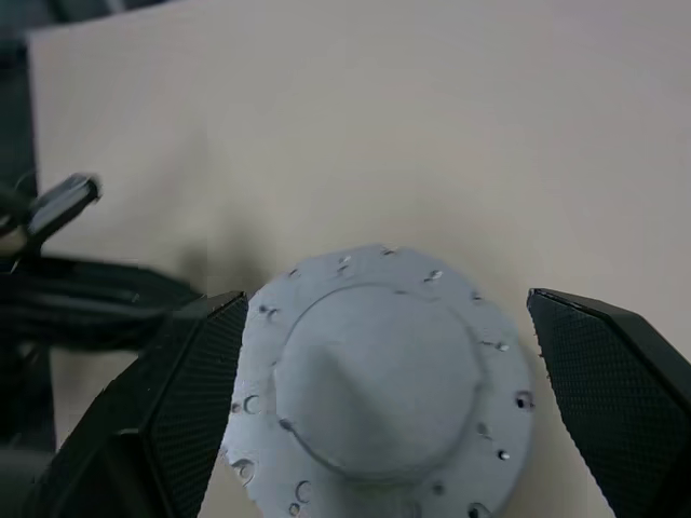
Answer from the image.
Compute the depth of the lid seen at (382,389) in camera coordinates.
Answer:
11.3 centimeters
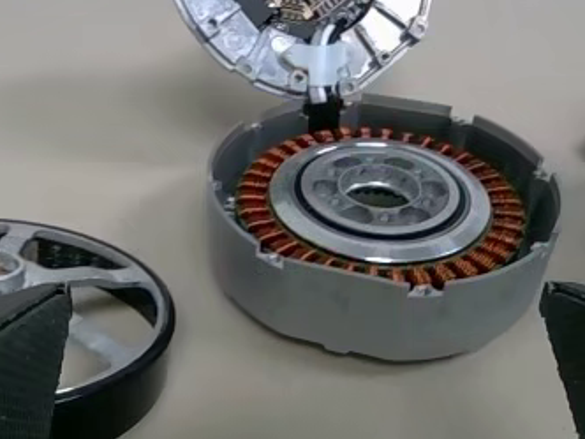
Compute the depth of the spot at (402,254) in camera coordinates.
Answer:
17.1 centimeters
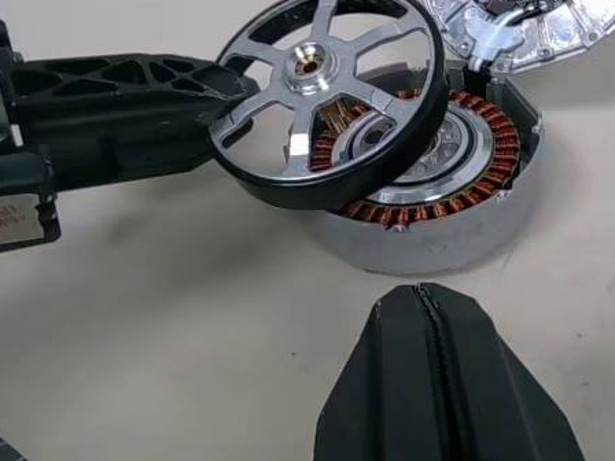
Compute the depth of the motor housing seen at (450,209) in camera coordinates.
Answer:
17.0 centimeters
